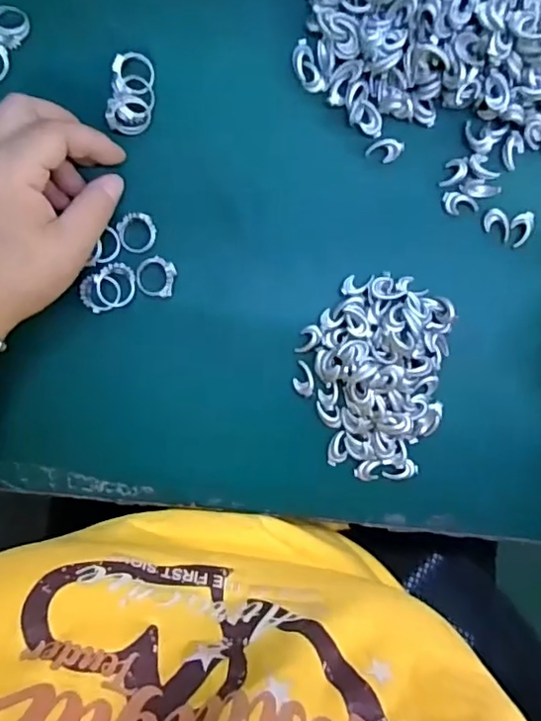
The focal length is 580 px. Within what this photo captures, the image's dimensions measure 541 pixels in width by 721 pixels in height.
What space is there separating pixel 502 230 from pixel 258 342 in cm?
15.3

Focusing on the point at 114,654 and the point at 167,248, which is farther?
the point at 167,248

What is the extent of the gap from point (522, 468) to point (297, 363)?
0.149 m

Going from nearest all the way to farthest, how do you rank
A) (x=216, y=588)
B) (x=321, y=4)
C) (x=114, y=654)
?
(x=114, y=654)
(x=216, y=588)
(x=321, y=4)

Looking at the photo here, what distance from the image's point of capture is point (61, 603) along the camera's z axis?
220 mm

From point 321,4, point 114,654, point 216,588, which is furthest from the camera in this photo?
point 321,4

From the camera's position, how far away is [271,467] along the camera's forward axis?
341 millimetres

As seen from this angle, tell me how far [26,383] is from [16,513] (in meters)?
0.204

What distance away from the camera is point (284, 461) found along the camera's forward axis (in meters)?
0.340

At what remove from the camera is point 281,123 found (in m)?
0.328

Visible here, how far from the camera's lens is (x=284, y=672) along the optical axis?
0.205 metres

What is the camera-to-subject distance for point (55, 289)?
0.299 meters

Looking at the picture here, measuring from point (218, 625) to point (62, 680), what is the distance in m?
0.063

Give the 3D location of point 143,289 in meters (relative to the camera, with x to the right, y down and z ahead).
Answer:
(-0.073, -0.041, 0.331)

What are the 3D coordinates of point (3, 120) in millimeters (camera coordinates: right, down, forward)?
(-132, -119, 284)

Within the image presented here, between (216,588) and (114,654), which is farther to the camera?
(216,588)

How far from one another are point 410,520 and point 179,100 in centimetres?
27.8

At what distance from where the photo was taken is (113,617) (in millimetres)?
221

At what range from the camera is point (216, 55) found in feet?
1.066

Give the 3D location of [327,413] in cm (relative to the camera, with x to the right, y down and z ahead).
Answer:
(3.3, 3.1, 33.4)

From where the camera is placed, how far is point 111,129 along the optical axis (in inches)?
12.51

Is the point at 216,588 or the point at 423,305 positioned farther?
the point at 423,305

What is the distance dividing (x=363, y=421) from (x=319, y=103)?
0.182 m
